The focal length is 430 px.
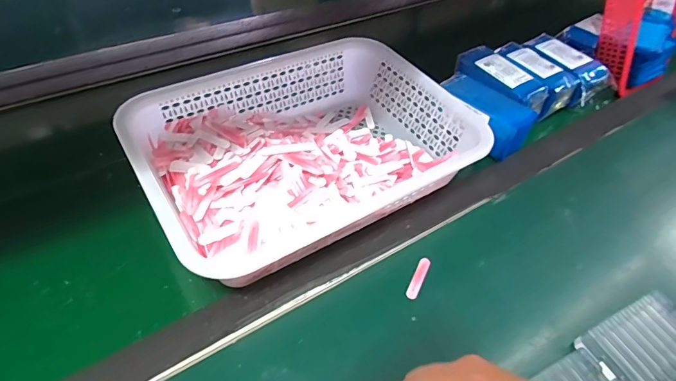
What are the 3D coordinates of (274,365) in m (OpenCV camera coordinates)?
(-0.055, 0.150, 0.370)

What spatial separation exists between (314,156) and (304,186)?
44mm

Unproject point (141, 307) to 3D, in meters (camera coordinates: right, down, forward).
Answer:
(-0.185, 0.110, 0.404)

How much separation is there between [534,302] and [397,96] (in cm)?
31.0

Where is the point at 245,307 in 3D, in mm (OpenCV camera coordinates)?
(-87, 110, 403)

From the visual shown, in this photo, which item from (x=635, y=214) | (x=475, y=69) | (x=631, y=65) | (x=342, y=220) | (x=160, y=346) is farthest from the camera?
(x=631, y=65)

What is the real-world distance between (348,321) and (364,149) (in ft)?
0.681

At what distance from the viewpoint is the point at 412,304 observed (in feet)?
1.385

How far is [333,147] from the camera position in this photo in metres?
0.506

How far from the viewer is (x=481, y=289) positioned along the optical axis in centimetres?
44.2

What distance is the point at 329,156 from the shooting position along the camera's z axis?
48.6 cm

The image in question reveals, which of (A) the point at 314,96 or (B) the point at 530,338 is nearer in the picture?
(B) the point at 530,338

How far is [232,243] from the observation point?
1.332 feet

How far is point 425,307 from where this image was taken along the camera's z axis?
421mm

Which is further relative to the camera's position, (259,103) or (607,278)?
(259,103)

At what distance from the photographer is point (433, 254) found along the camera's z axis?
0.457 metres

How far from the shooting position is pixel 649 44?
68.6cm

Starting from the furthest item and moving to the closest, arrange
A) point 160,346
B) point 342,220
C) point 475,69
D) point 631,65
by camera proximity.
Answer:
point 631,65 > point 475,69 > point 342,220 > point 160,346

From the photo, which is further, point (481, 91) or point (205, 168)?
point (481, 91)

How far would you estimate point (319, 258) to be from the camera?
44.7 centimetres

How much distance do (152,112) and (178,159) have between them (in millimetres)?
68

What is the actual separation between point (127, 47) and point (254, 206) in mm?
430

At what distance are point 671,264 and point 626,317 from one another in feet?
0.384
